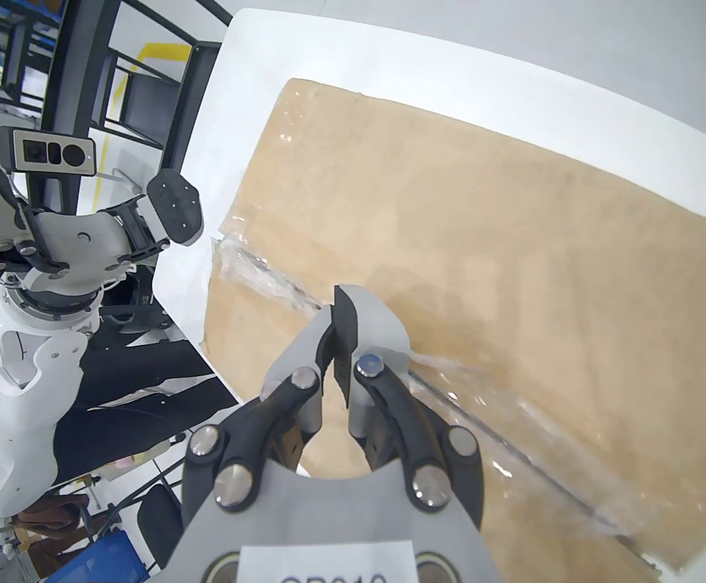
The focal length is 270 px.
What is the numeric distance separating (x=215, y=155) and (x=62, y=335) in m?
0.368

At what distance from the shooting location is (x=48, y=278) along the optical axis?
182mm

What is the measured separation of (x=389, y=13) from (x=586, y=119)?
0.982m

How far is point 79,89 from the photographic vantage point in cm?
43.8

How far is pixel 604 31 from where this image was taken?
0.578 m

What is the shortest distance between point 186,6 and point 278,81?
5.563 feet

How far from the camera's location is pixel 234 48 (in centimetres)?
44.0

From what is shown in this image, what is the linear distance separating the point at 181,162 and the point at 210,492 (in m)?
1.073

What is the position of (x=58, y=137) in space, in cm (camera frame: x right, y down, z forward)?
(-23.7, -12.6, 20.1)

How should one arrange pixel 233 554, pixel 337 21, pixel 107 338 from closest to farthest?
1. pixel 233 554
2. pixel 337 21
3. pixel 107 338

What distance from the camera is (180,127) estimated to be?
842 mm

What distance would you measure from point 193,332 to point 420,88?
0.529 meters

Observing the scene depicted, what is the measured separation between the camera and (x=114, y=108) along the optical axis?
1.489 metres

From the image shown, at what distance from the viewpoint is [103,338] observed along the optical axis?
3.603 ft

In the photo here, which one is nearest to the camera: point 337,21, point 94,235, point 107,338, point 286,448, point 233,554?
point 233,554

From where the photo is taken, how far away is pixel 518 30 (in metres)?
0.670

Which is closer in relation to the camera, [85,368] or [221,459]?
[221,459]

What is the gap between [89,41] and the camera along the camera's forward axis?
420 mm

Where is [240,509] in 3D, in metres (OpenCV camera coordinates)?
(-0.021, 0.045, 0.053)

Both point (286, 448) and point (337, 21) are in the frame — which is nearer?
point (286, 448)

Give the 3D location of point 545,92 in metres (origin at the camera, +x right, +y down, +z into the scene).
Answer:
(0.191, -0.187, 0.235)

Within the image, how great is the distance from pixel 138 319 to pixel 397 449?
57.49 inches
